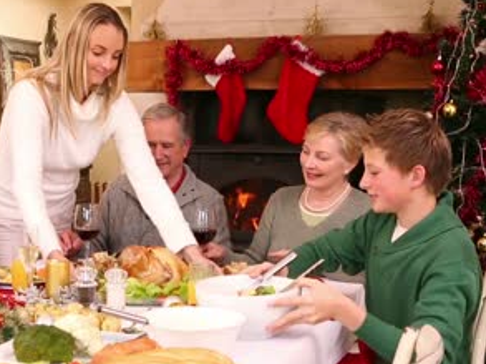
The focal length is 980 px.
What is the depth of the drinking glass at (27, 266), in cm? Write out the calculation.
Edges: (28, 242), (20, 294)
Actual size ≈ 12.4 cm
Size in the image = √((28 − 20)² + (294 − 242)²) = 53 px
Distance from the camera = focal length × actual size ÷ size in the image = 980 × 12.4 ÷ 53 = 229.3 cm
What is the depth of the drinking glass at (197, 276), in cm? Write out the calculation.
Edges: (201, 263), (195, 305)
Actual size ≈ 9.9 cm
Size in the image = √((201 − 195)² + (305 − 263)²) = 42 px
Distance from the camera = focal length × actual size ÷ size in the image = 980 × 9.9 ÷ 42 = 231.0 cm
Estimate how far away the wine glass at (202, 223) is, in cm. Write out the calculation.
Edges: (197, 207), (209, 243)
Actual size ≈ 10.2 cm
Size in the image = √((209 − 197)² + (243 − 207)²) = 38 px
Distance from the camera = focal length × actual size ÷ size in the image = 980 × 10.2 ÷ 38 = 263.1 cm
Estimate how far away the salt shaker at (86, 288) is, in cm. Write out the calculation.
Edges: (87, 266), (83, 305)
Actual size ≈ 8.7 cm
Size in the image = √((87 − 83)² + (305 − 266)²) = 39 px
Distance from the camera = focal length × actual size ÷ size in the image = 980 × 8.7 ÷ 39 = 218.6 cm
